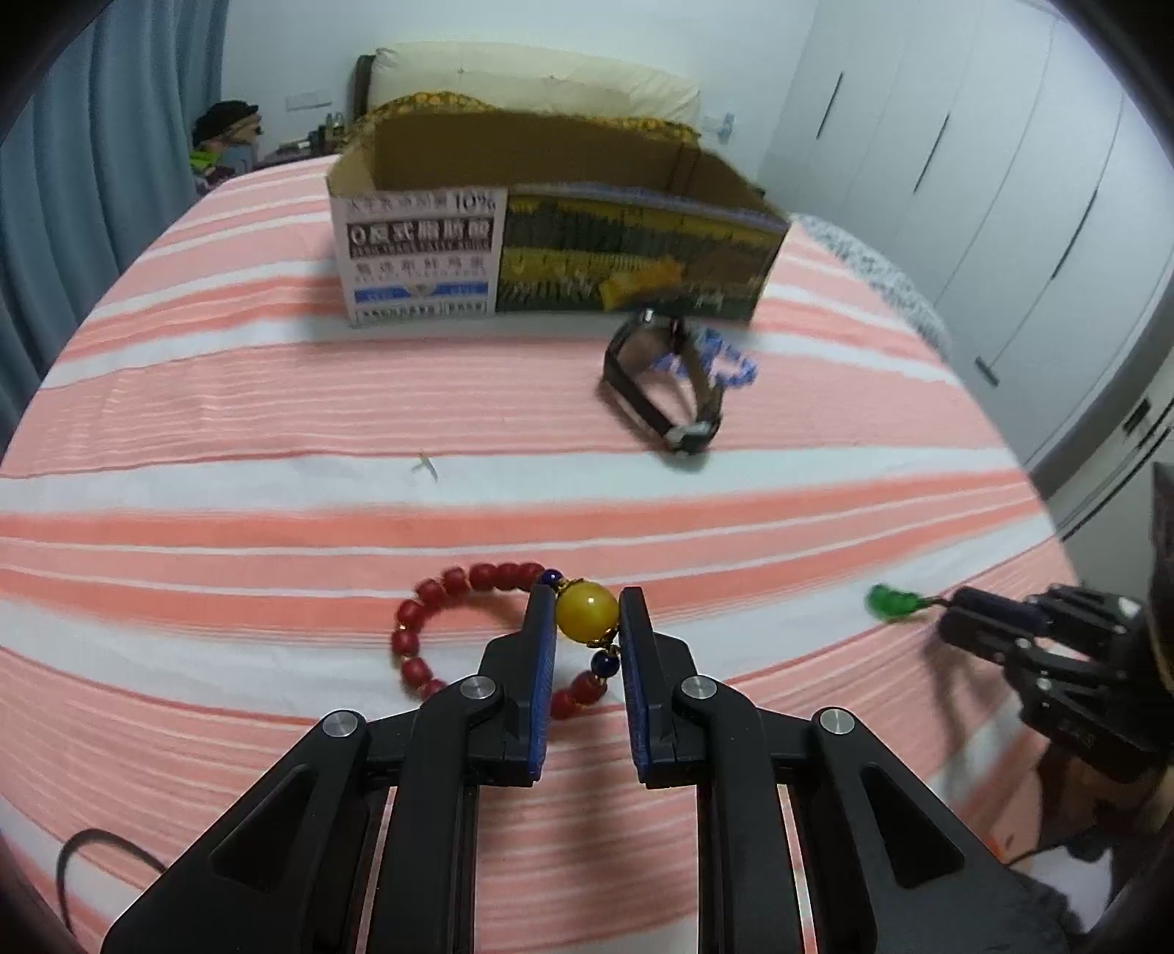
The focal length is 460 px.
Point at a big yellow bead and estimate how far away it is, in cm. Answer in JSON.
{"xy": [585, 613], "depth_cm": 11.2}
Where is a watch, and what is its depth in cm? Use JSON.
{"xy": [661, 382], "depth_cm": 22.0}
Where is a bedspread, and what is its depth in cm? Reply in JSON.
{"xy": [294, 412], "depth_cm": 16.6}
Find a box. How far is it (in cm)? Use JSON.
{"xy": [558, 243], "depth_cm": 20.0}
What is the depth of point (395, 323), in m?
0.212
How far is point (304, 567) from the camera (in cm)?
13.0
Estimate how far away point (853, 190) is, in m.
1.513
